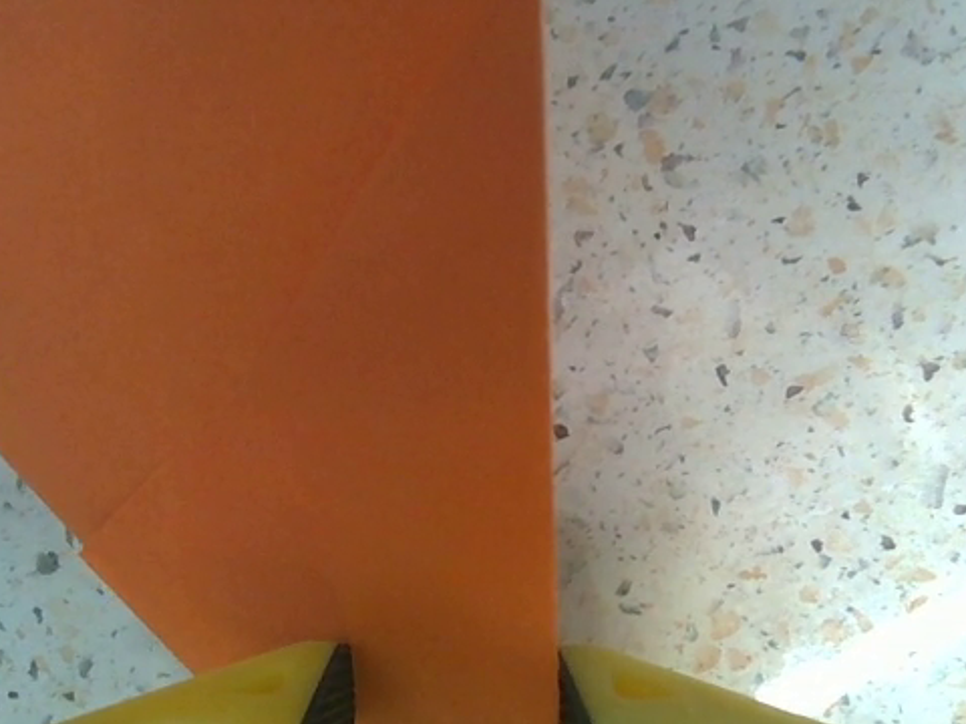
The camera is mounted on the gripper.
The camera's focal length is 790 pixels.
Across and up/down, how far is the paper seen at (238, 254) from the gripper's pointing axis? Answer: 0.028 m to the left and 0.043 m up
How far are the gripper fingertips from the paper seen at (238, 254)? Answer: 0.059 m
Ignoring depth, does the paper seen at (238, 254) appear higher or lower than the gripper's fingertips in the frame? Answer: higher
